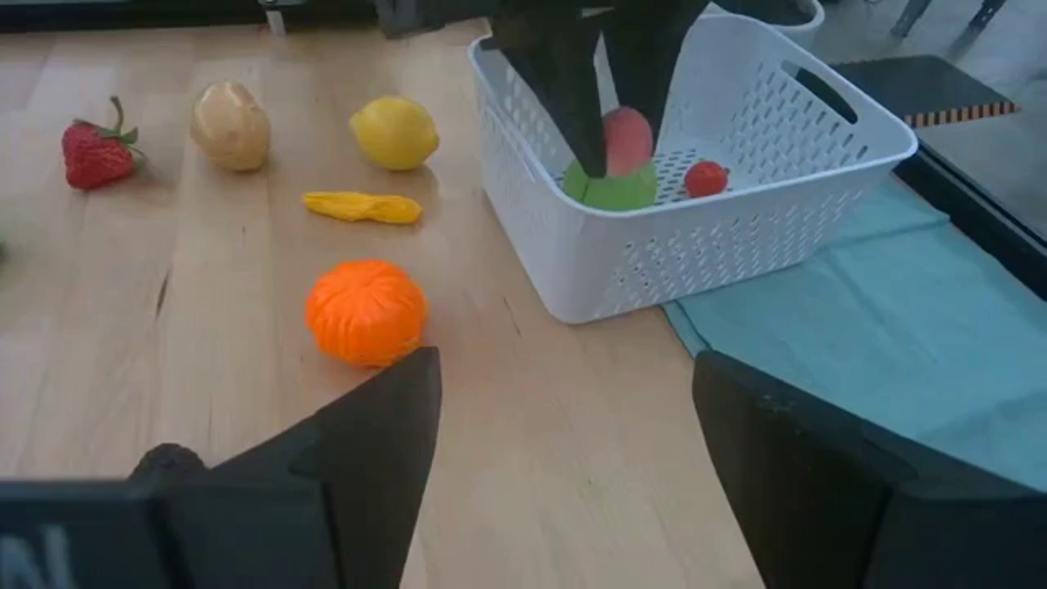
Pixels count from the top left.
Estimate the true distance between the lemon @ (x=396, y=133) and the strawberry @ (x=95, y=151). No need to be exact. 163mm
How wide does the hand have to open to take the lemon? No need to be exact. 47mm
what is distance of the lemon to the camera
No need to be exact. 313mm
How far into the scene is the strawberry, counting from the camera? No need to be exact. 290mm
